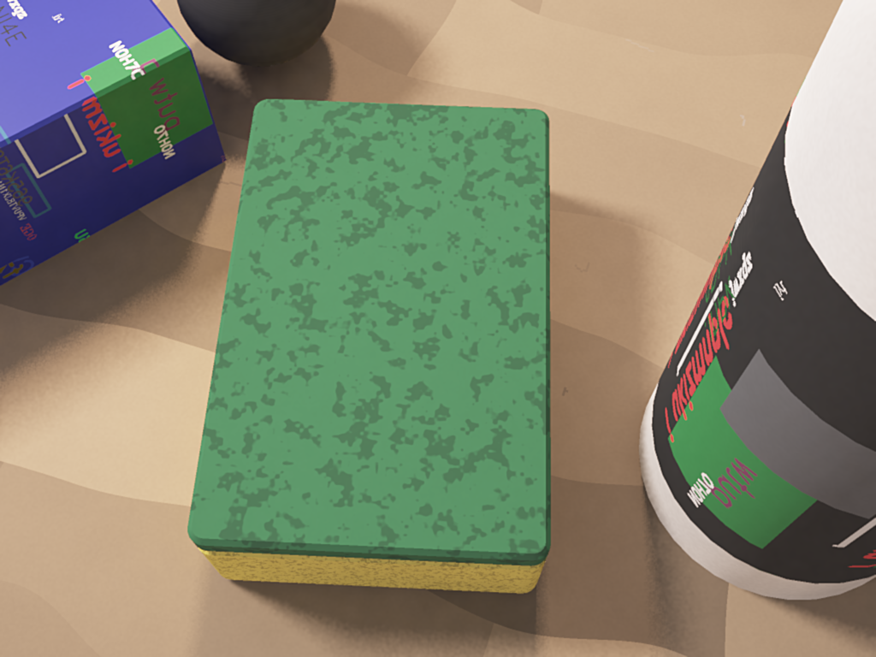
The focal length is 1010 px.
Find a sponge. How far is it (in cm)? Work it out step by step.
Pixel: (384, 352)
Edges: (366, 585), (389, 104)
Span in the image = √((389 - 366)² + (585 - 104)²) = 482 px
Real span ≈ 10.1 cm
Distance = focal length × real span / span in the image = 1010 × 10.1 / 482 = 21.2 cm
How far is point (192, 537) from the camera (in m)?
0.179
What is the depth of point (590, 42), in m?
0.267
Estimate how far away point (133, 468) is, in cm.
21.5
